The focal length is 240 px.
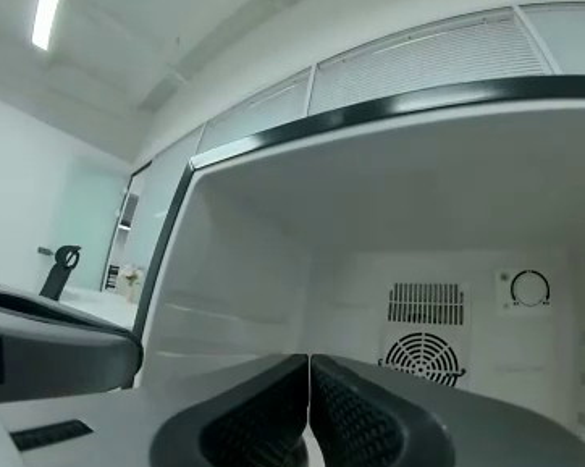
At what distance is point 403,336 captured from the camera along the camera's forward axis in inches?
10.53

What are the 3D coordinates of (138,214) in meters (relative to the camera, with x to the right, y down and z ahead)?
(-1.656, -0.205, 2.403)

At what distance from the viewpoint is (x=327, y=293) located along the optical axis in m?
0.344

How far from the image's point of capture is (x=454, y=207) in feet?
0.588

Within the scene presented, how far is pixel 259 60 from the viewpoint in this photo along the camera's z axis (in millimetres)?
1745

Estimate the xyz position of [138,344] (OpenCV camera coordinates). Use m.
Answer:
(-0.087, 0.062, 0.119)

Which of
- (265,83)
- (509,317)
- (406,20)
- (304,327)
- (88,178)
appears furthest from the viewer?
(88,178)

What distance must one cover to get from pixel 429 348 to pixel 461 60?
111.0cm

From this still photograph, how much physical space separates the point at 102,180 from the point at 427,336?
13.029ft

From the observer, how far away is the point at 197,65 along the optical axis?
2.550 m

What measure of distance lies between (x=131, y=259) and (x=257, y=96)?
190.3cm

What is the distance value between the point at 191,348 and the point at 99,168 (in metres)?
3.878

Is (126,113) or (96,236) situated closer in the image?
(96,236)

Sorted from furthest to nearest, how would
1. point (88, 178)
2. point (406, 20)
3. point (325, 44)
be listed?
point (88, 178)
point (325, 44)
point (406, 20)

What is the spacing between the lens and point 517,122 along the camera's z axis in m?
0.093

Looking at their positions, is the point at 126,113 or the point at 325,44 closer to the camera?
the point at 325,44

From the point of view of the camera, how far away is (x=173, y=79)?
8.786ft

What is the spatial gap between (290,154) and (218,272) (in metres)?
0.139

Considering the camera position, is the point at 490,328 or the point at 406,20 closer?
the point at 490,328

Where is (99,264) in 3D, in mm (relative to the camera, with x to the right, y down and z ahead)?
(-2590, 410, 2826)

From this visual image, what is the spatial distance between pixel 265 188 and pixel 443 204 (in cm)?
15.4

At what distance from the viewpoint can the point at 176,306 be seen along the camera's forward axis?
0.663 feet

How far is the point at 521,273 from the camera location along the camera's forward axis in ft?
0.703
